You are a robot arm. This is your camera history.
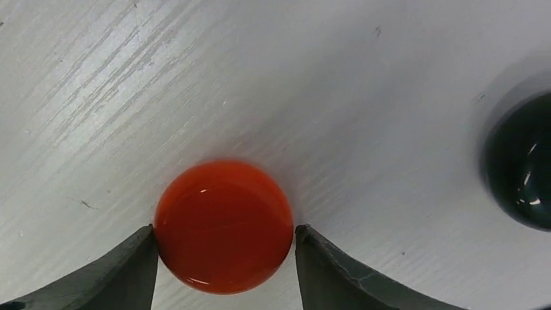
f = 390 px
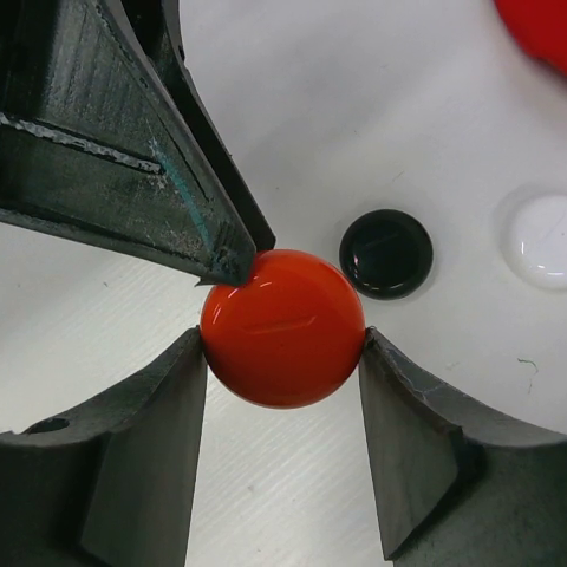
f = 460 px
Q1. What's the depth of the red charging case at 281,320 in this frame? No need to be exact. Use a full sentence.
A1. The range from the camera to the red charging case at 281,320 is 127 mm.

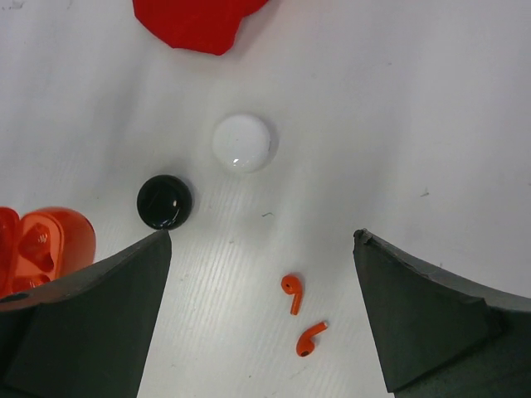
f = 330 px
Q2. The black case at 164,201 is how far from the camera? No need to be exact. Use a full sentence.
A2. The z-distance from the camera to the black case at 164,201 is 272 mm.

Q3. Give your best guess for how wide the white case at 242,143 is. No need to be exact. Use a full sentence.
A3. In reality, the white case at 242,143 is 51 mm wide.

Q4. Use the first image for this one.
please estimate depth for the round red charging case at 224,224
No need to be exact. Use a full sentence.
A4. Measured from the camera, the round red charging case at 224,224 is 132 mm away.

